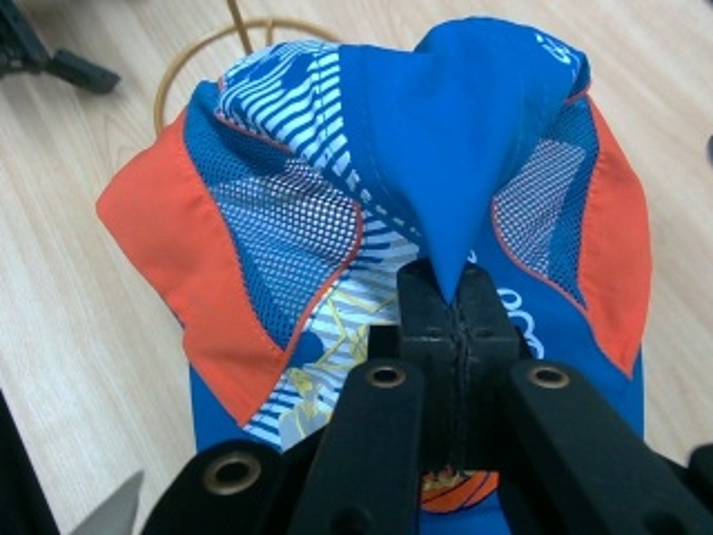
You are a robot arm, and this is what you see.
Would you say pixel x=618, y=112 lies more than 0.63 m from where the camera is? nope
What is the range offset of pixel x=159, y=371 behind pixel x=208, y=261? 0.168 m
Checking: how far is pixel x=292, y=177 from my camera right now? 0.126 m
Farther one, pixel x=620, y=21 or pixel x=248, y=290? pixel x=620, y=21
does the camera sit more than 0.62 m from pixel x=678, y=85 nope
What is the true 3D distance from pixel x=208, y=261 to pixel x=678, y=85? 0.395 m
